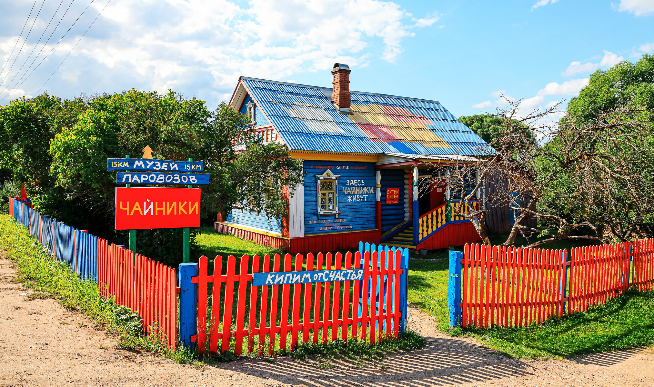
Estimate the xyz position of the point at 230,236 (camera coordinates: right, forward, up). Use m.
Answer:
(-4.07, 17.94, -1.81)

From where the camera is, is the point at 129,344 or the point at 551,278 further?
the point at 551,278

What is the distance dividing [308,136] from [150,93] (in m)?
5.50

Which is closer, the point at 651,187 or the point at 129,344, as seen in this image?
the point at 129,344

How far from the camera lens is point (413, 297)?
932cm

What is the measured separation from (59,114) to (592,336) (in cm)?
1396

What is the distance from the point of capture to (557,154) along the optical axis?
11.2 metres

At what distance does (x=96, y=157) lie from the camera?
943cm

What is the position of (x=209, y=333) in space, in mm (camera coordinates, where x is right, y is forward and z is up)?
(-1436, 5227, -1719)

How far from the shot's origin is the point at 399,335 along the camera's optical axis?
20.8ft

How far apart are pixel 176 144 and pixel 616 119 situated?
9924 mm

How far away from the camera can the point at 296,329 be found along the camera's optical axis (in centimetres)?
555

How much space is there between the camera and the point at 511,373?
218 inches

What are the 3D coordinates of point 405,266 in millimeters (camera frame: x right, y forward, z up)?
(1179, 6434, -1108)

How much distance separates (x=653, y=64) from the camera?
1172 inches

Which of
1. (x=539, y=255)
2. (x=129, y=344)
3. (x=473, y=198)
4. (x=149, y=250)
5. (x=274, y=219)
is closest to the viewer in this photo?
(x=129, y=344)

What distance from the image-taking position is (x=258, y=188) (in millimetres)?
11484

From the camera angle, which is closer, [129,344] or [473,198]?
[129,344]

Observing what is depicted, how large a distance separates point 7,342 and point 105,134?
555 centimetres

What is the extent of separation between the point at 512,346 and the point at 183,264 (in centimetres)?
490

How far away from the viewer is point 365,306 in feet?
19.7

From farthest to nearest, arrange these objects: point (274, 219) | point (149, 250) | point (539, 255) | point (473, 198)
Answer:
point (473, 198) > point (274, 219) > point (149, 250) > point (539, 255)

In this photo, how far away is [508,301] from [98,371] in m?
6.12
